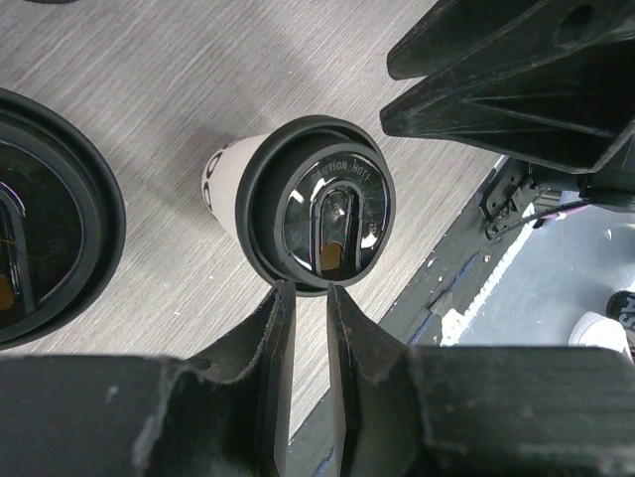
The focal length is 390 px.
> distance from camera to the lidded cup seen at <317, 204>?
17.0 centimetres, roughly.
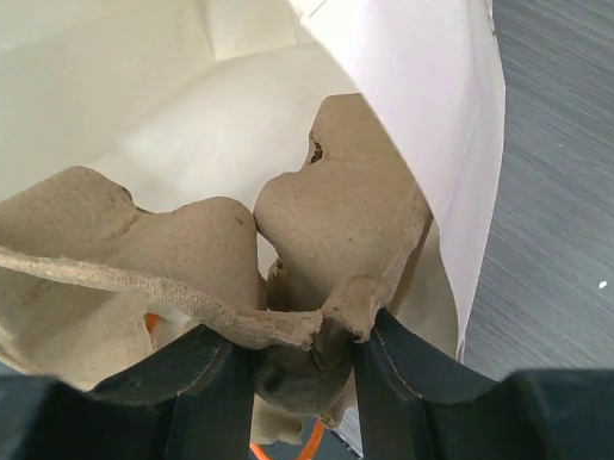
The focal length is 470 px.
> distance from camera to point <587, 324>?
29.0 centimetres, roughly.
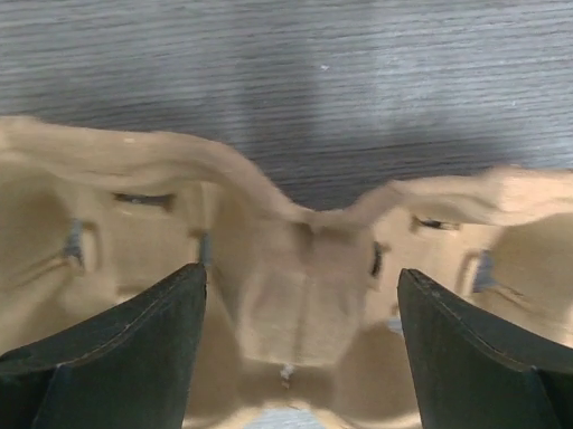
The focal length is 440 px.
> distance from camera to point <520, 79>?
15.2 centimetres, roughly.
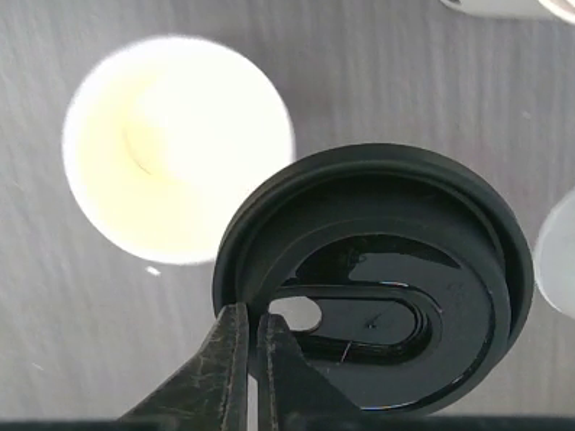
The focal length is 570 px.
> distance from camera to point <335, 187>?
13.9 centimetres, roughly.
